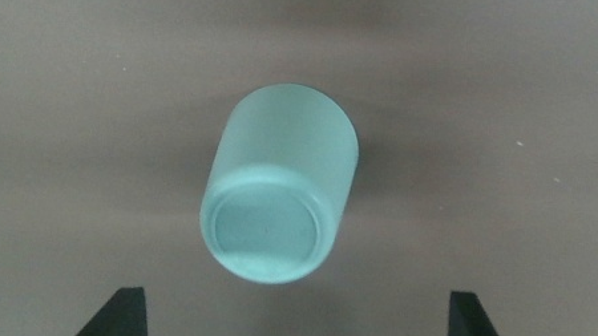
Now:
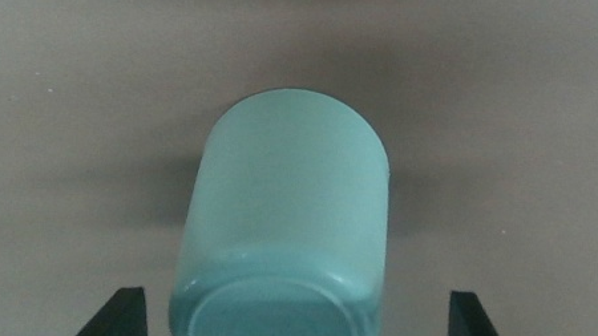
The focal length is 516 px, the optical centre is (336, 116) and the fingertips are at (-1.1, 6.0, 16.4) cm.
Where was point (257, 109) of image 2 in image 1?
[268, 95]
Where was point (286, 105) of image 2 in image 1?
[289, 95]
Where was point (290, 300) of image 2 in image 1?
[279, 205]
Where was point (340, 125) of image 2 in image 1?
[325, 112]
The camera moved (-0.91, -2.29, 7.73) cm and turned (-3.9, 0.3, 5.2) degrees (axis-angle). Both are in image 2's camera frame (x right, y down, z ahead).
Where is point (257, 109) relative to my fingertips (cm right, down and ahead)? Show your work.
Same point in image 1: (268, 95)
Lens distortion: small
Without the rotation = (268, 95) rotated by (3.9, -0.3, -5.2) degrees = (262, 66)
Shift in y = 66 − 109 = -43 px
Pixels from centre = 66 − 116 = -50 px
Depth = (focal length × move down − pixels from centre × move ahead) ÷ shift = (516 × (-2.29) − (-50) × 7.73) ÷ (-43) = (-1181.64 − (-386.5)) ÷ (-43) = -795.14 ÷ (-43) = 18.5 cm
Right of the camera = (x − centre x) × depth ÷ focal length = (257 − 336) × 18.5 ÷ 516 = -2.8 cm
Down from the camera = (y − centre y) × depth ÷ focal length = (109 − 116) × 18.5 ÷ 516 = -0.3 cm
From the fingertips = (right, down, depth) − fingertips = (-2.8, -0.3, 18.5) − (-1.1, 6.0, 16.4) = (-1.7, -6.3, 2.1) cm
If I closed now, would that point be between the fingertips? no
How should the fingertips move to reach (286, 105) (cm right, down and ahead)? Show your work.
Same point in image 1: (289, 95)
Lens distortion: small
Without the rotation = (289, 95) rotated by (3.9, -0.3, -5.2) degrees = (283, 64)
Shift in y = 64 − 105 = -41 px
Pixels from centre = 64 − 116 = -52 px
Depth = (focal length × move down − pixels from centre × move ahead) ÷ shift = (516 × (-2.29) − (-52) × 7.73) ÷ (-41) = (-1181.64 − (-401.96)) ÷ (-41) = -779.68 ÷ (-41) = 19.0 cm
Right of the camera = (x − centre x) × depth ÷ focal length = (286 − 336) × 19.0 ÷ 516 = -1.8 cm
Down from the camera = (y − centre y) × depth ÷ focal length = (105 − 116) × 19.0 ÷ 516 = -0.4 cm
From the fingertips = (right, down, depth) − fingertips = (-1.8, -0.4, 19.0) − (-1.1, 6.0, 16.4) = (-0.7, -6.4, 2.6) cm
If I closed now, would that point be between the fingertips? no
